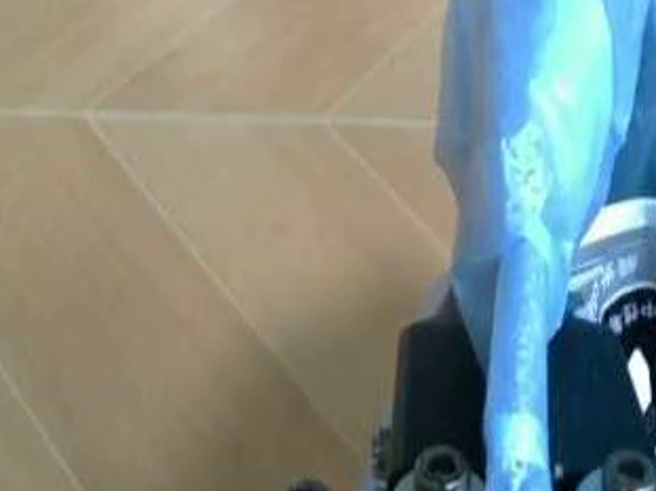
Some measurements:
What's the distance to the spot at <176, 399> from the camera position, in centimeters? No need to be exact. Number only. 50
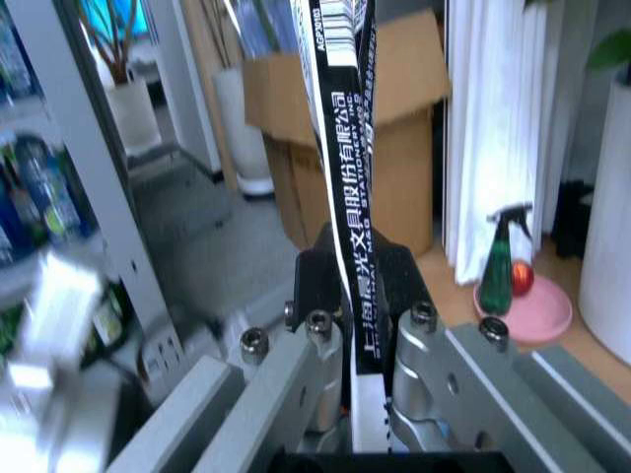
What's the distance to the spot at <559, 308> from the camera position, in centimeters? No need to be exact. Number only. 75
